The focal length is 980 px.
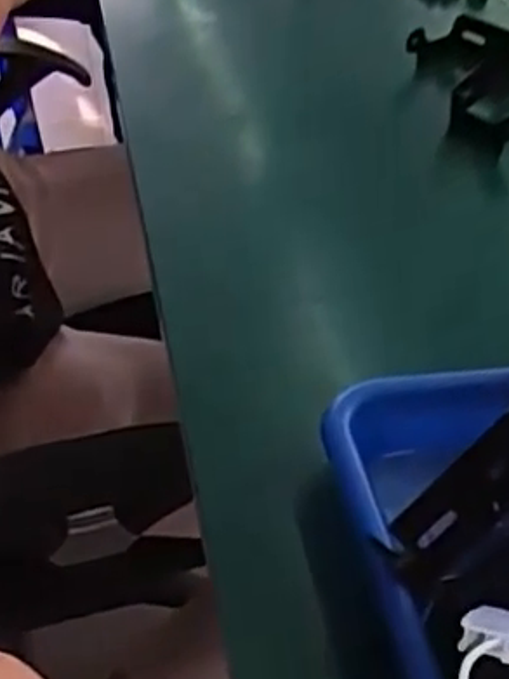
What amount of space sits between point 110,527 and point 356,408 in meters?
0.325

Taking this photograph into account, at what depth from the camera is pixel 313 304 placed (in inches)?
46.18

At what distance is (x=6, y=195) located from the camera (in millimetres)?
796

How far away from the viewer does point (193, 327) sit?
3.950 ft

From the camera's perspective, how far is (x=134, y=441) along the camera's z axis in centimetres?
64.6

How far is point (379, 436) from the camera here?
405 millimetres

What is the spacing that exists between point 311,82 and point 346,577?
674 mm

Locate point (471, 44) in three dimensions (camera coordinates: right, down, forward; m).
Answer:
(0.142, -0.195, 0.684)

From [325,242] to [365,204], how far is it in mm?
91

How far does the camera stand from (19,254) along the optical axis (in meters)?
0.769

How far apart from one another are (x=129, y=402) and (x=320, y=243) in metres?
0.479

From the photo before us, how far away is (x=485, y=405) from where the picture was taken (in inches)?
15.82

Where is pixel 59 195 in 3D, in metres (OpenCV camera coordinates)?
(-0.200, -0.147, 0.998)

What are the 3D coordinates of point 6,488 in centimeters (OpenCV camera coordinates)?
(-16.6, 10.0, 63.8)

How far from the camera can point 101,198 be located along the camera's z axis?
1.020 metres

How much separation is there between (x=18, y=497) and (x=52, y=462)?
3.5 cm

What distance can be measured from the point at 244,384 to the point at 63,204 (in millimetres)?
340

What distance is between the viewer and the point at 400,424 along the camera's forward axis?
0.404 metres
